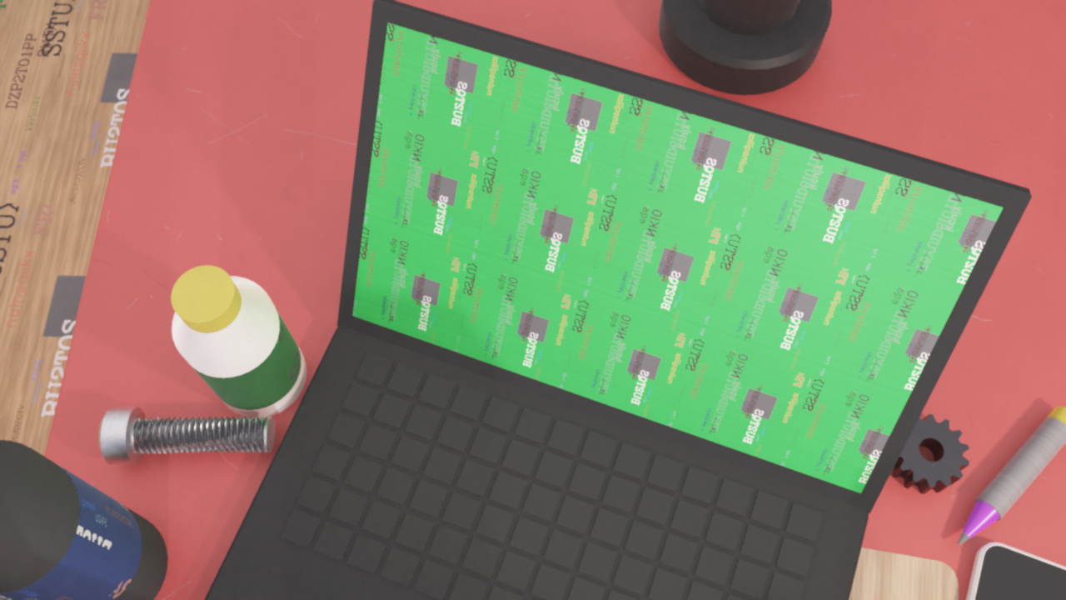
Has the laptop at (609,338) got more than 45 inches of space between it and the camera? no
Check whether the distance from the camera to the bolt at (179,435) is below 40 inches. yes
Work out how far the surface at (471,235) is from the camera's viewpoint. It's 21.1 inches away.
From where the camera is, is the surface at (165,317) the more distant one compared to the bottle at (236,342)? yes
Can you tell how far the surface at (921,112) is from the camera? I'd say 26.2 inches.
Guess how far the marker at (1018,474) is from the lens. The marker at (1018,474) sits about 21.7 inches away.
